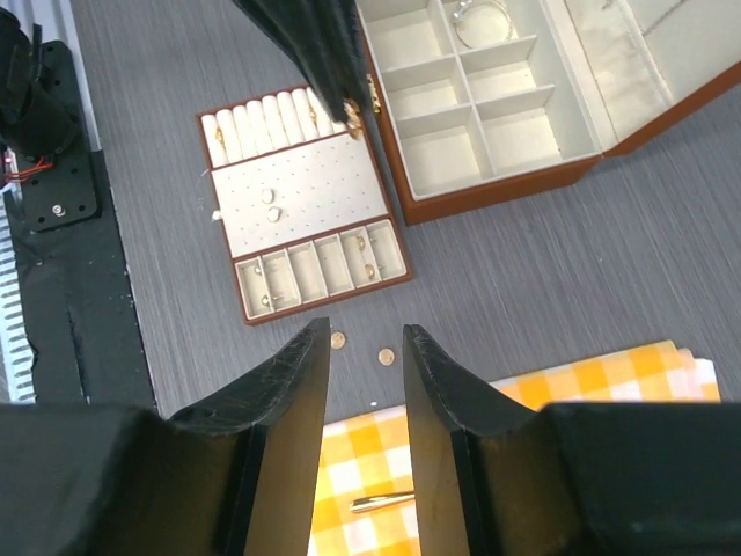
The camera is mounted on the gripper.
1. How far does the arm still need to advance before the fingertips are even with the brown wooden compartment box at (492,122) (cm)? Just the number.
32.4
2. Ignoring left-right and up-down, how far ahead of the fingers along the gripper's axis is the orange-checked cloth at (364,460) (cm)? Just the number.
4.9
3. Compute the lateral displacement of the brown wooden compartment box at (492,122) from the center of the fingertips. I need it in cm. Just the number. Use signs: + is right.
12.1
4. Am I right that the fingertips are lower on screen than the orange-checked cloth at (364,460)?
no
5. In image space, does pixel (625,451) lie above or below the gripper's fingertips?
below
